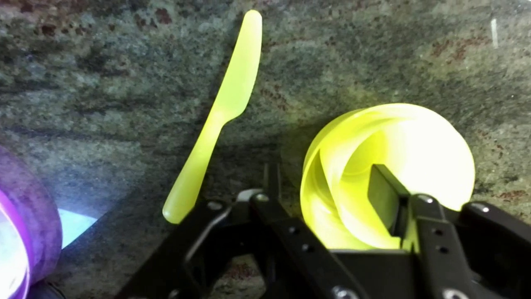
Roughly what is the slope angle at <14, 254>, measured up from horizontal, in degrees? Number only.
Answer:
9
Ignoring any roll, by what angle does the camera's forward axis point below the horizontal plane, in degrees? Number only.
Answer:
71
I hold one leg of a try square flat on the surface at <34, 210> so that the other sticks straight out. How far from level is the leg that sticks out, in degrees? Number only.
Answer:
83
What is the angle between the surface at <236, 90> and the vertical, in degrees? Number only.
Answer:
89
